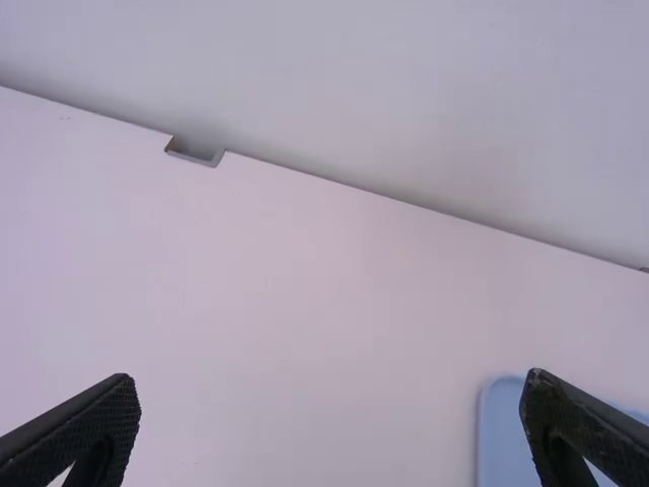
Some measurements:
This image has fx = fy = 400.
The vector from the surface at x=567, y=377 to the surface at x=26, y=33 has a length of 67 cm.
The distance between the lens and the surface at x=452, y=100 is 38 cm.
In camera coordinates, the surface at x=599, y=208 has a depth of 43 cm.
